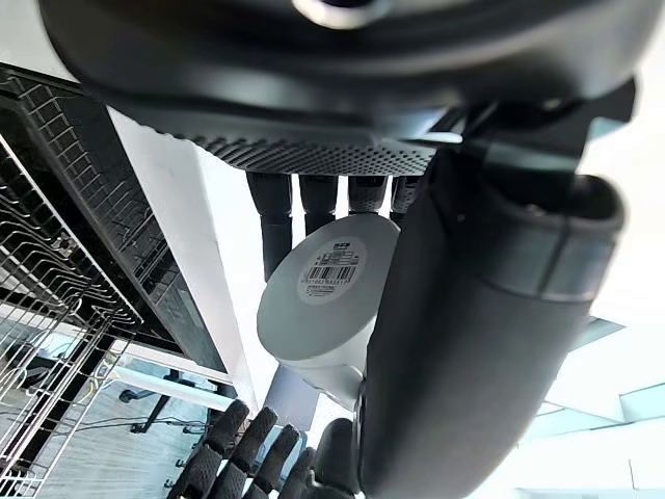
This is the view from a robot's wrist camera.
Work out how far pixel (178, 97) is from the camera's viewpoint. Spell it out.
Four centimetres.
how far is pixel (112, 313) from pixel (178, 97) in real life
Spell it out.
Seventy-one centimetres.
Tell me if pixel (490, 318) is nearer to the camera than 2 centimetres.
Nope.
Find the depth of pixel (371, 242). Spell it out.
Twelve centimetres.
Estimate the camera's range to pixel (153, 165). Spell it out.
Sixteen centimetres.
Relative to the camera, is pixel (263, 160) farther off than pixel (112, 313)?
Nope.
